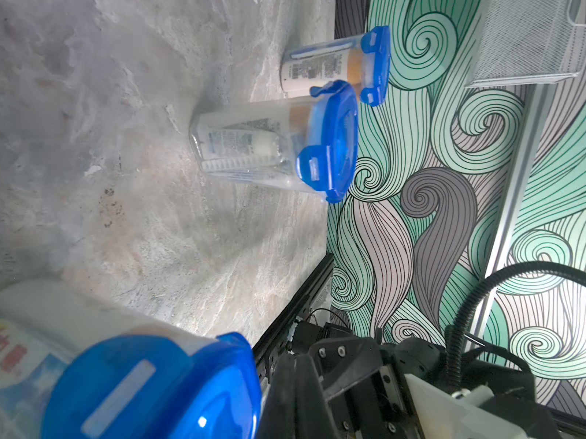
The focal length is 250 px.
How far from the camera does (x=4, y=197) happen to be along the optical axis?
0.445 ft

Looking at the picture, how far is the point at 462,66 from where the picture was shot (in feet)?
1.74

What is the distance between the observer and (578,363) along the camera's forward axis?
0.59 m

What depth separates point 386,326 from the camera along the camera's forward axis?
0.77 metres

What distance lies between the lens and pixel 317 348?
0.708 feet

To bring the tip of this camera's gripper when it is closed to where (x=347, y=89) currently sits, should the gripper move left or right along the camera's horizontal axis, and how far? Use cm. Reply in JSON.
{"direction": "right", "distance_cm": 4.2}

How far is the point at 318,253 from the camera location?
63.3cm

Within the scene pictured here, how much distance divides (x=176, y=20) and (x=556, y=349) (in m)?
0.95

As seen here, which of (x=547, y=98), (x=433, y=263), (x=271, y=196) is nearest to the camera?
(x=271, y=196)

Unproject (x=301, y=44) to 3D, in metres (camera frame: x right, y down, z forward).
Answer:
(0.014, -0.273, 0.415)

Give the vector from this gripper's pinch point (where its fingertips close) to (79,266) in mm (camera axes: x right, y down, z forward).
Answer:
(-148, -22, 75)

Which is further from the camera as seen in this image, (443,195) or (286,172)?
(443,195)

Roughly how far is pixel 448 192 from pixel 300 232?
1.280 feet

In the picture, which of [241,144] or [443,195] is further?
[443,195]

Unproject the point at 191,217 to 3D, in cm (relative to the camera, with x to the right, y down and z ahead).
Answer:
(-10.3, -0.2, 25.1)

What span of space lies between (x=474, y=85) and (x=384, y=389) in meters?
0.53

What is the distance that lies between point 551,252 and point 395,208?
34.0 cm

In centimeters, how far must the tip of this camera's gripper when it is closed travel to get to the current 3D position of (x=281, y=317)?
42.4

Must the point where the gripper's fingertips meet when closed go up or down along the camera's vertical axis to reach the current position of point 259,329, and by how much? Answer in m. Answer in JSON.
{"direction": "down", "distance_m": 0.117}

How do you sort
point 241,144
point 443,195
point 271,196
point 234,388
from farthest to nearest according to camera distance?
point 443,195
point 271,196
point 241,144
point 234,388

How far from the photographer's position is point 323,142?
0.579 ft

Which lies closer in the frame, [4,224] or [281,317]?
[4,224]

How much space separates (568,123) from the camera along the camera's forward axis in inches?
19.36

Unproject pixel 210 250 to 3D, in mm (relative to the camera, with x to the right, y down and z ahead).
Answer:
(-94, 34, 281)

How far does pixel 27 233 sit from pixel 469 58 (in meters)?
0.72

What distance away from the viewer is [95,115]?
169mm

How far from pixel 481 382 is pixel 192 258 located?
29.6 centimetres
